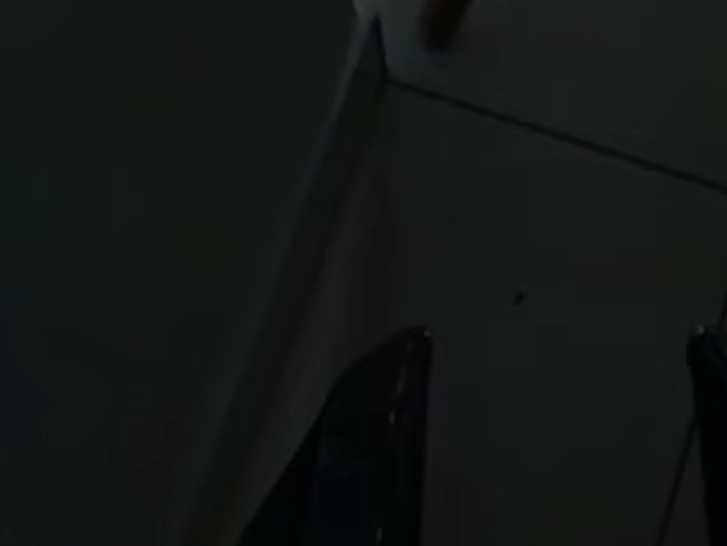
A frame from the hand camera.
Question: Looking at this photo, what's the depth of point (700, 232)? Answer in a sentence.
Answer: Measured from the camera, point (700, 232) is 26.9 in away.

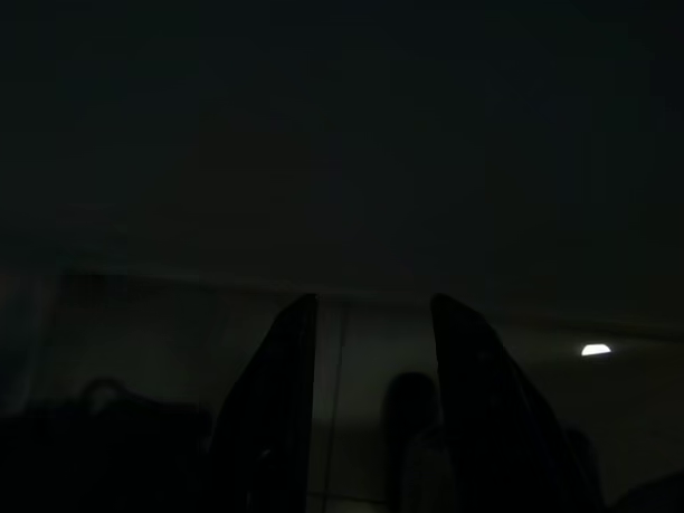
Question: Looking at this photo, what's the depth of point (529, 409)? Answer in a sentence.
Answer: Measured from the camera, point (529, 409) is 2.8 in away.

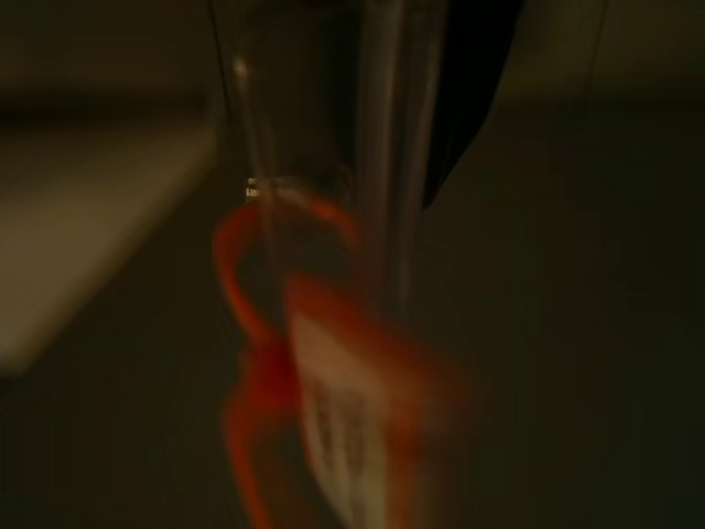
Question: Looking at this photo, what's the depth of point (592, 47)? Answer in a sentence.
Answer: Measured from the camera, point (592, 47) is 27.0 in away.

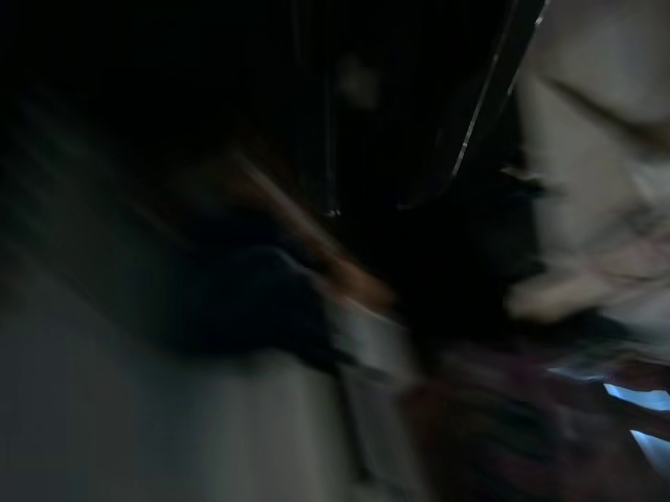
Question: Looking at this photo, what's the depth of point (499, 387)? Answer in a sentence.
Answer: Measured from the camera, point (499, 387) is 36.7 in away.

